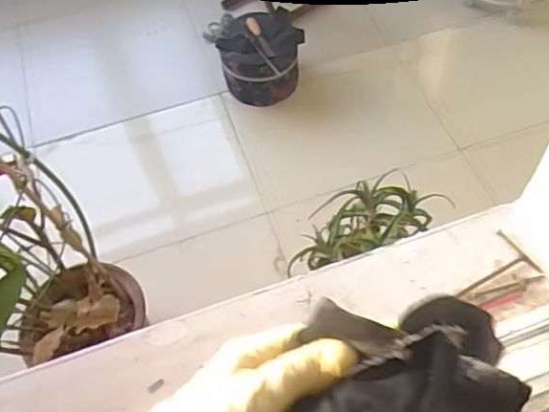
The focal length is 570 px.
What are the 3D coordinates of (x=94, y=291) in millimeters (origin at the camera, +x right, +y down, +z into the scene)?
(-343, 162, 1093)

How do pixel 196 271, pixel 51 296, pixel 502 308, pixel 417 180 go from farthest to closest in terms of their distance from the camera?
pixel 417 180, pixel 196 271, pixel 51 296, pixel 502 308

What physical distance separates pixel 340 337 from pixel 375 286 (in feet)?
0.764

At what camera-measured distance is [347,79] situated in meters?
1.897

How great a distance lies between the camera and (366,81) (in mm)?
1892

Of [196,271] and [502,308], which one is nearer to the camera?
[502,308]

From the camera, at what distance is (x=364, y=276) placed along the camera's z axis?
1.769 ft

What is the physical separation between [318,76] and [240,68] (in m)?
0.348

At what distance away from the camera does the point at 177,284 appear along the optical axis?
1409 mm

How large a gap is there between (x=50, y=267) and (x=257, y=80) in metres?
0.788

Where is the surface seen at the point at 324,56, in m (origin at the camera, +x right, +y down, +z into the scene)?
(0.168, -0.502, 1.906)

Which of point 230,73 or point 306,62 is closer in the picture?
point 230,73

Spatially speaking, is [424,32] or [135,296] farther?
[424,32]

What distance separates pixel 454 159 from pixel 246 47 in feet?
2.235

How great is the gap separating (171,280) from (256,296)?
918mm

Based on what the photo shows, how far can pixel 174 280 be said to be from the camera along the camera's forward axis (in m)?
1.418

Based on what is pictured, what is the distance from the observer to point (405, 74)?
1.875m

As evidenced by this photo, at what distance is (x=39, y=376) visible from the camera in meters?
0.510

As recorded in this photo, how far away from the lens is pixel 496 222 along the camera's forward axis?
0.548 metres

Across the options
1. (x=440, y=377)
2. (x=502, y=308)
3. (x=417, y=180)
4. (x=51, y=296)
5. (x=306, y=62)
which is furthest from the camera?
(x=306, y=62)

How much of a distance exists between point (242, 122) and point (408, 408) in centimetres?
151.0

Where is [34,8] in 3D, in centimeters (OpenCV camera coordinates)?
(-89.2, -73.7, 214.7)

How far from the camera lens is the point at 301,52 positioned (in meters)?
1.913
